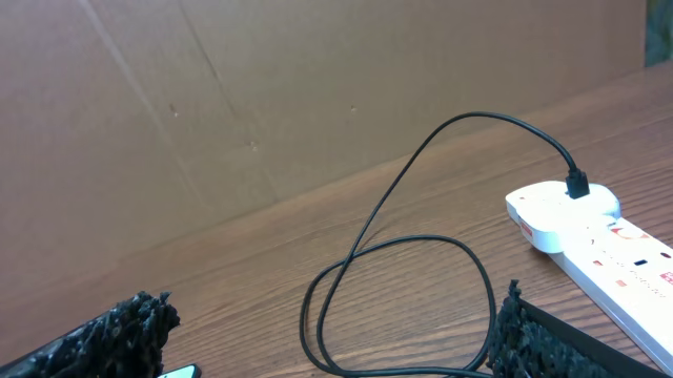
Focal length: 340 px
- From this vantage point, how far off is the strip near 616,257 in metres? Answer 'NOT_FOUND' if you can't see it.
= 0.255
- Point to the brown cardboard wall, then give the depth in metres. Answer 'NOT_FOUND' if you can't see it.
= 263,95, 0.583 m
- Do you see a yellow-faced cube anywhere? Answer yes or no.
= no
